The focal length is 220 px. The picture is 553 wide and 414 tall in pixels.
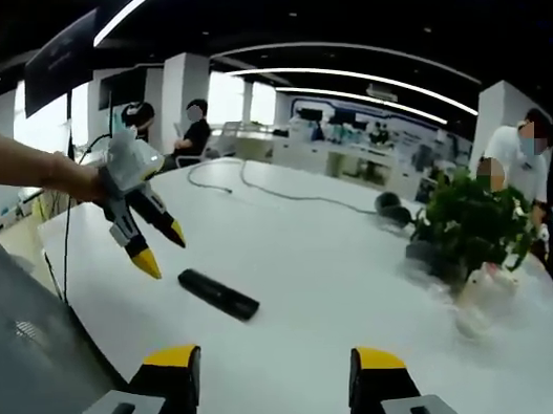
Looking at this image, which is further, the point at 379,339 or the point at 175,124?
the point at 175,124

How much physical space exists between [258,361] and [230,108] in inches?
211.53

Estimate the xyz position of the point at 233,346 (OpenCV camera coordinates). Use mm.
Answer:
(-57, 180, 244)

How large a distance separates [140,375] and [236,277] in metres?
0.324

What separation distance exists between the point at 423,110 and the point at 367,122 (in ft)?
5.275

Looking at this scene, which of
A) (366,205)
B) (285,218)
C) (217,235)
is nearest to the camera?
(217,235)

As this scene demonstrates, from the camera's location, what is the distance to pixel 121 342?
20.8cm

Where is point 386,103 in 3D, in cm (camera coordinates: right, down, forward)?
(285.1, -284.1, 488.6)

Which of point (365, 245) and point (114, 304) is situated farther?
point (365, 245)

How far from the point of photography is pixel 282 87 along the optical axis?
217.85 inches

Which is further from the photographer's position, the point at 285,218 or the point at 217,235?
the point at 285,218

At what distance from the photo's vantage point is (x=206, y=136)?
2198 millimetres

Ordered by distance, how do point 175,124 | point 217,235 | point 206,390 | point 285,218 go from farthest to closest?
point 175,124
point 285,218
point 217,235
point 206,390

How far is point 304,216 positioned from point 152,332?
509mm

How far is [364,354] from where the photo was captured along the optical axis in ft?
0.271

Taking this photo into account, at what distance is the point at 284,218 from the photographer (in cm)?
62.2

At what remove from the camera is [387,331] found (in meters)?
0.279

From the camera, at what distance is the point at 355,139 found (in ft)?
16.698

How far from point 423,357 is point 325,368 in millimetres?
166

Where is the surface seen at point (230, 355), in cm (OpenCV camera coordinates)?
(-5.9, 18.6, 22.9)

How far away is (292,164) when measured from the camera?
2.817m

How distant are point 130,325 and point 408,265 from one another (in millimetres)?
572

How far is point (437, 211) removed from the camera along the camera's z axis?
1.517 feet
